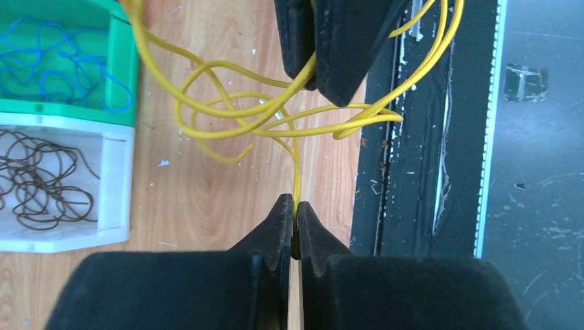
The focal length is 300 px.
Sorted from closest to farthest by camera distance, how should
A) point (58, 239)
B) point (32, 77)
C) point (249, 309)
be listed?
point (249, 309), point (58, 239), point (32, 77)

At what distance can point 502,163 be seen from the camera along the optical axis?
14.44 inches

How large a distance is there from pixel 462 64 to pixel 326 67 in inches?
14.84

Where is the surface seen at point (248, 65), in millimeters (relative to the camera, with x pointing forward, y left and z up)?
(347, 56, 120)

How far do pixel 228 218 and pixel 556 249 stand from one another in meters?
0.410

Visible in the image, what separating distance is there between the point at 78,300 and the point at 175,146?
1.095ft

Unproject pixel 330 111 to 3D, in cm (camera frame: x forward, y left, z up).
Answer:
(35.3, -3.9, 6.8)

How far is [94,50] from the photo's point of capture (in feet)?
1.089

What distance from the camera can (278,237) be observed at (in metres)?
0.093

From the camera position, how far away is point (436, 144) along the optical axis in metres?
0.363

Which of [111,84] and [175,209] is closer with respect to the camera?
[111,84]

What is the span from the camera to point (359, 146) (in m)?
0.356

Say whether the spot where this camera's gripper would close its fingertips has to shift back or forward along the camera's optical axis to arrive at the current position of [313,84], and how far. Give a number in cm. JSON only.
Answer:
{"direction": "back", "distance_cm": 7.8}

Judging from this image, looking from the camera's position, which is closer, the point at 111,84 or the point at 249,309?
the point at 249,309

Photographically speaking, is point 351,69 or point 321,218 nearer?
point 351,69

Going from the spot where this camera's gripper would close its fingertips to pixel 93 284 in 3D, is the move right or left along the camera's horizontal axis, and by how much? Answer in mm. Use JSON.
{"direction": "left", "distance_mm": 21}

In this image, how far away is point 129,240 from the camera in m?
0.338

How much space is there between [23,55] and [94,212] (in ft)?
0.625

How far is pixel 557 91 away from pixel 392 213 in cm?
26.3

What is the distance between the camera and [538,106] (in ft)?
1.214

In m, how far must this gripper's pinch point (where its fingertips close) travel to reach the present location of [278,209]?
0.026

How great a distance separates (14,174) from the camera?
1.034 feet

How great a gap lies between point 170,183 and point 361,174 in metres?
0.228

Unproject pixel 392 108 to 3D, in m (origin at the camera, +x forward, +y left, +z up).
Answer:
(0.365, -0.117, 0.074)

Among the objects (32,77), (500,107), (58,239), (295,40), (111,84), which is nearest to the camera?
(295,40)

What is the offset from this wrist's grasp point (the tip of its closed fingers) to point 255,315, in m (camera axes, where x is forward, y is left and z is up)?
(-0.111, 0.005, -0.001)

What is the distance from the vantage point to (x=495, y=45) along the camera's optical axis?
0.367 m
